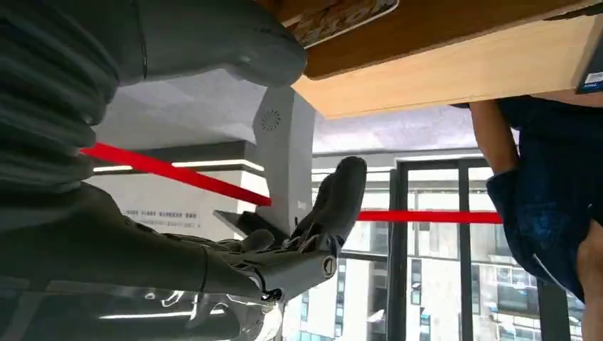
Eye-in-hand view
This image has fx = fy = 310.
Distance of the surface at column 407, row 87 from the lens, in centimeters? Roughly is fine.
46 cm
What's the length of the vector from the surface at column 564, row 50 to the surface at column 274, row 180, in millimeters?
953 mm
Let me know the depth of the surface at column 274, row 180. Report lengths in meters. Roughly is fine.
1.19 m
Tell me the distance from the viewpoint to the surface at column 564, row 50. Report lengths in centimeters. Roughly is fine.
34 cm
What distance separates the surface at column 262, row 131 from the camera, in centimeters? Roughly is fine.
125 cm
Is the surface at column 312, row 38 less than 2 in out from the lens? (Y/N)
N
